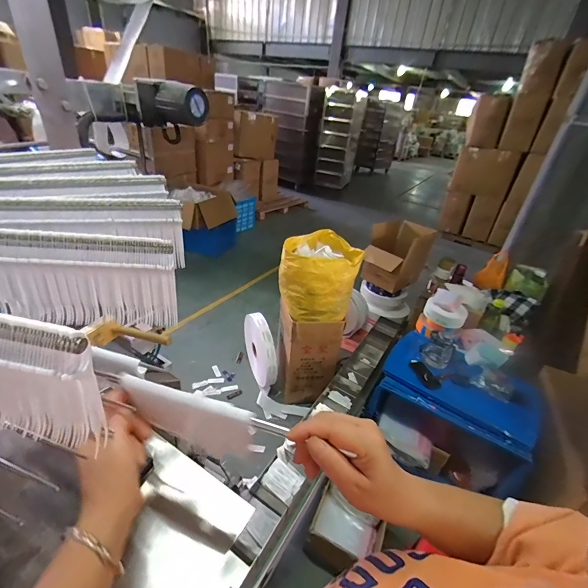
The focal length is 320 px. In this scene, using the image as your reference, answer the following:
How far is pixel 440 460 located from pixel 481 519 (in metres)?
1.267

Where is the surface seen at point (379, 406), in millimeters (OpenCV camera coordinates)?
(387, 513, 1449)

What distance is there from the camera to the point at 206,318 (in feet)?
7.409

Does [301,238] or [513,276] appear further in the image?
[513,276]

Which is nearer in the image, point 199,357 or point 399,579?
point 399,579

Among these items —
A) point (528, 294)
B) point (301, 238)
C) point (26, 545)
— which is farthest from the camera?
point (528, 294)

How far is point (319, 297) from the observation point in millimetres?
1407

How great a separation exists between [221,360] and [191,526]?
5.356 ft

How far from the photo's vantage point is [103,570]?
0.254 m

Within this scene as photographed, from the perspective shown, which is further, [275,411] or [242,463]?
[275,411]

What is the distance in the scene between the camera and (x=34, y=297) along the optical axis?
24.8 centimetres

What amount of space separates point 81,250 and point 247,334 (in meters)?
1.618

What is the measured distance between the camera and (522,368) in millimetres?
1603

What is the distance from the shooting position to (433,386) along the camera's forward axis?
1403 mm

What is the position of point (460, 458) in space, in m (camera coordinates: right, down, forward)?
(0.745, 0.738, 1.428)

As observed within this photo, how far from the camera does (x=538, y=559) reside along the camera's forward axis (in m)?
0.259

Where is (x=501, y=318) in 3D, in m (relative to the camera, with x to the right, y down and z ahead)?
(1.179, 0.137, 1.810)

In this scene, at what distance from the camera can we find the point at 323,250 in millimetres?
1529

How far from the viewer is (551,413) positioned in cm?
148.7

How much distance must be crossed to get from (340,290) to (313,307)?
14.3 centimetres

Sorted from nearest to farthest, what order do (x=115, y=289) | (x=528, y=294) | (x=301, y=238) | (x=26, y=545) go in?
(x=115, y=289)
(x=26, y=545)
(x=301, y=238)
(x=528, y=294)

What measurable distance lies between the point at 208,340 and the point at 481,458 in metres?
1.587

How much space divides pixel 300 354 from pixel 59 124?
124.5cm
